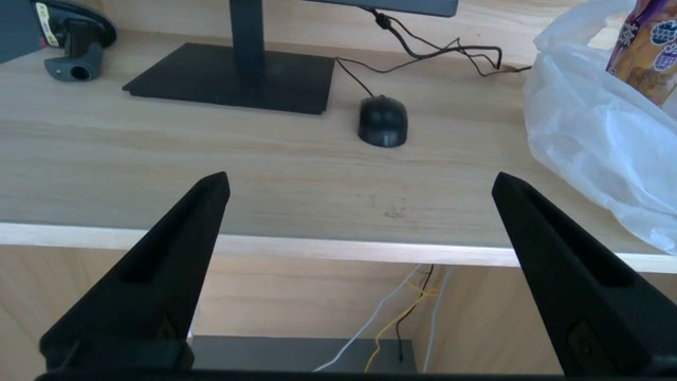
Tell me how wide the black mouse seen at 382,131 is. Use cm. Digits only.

4.5

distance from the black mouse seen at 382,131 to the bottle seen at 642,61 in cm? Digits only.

23.9

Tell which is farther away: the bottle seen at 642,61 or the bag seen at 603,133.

bottle

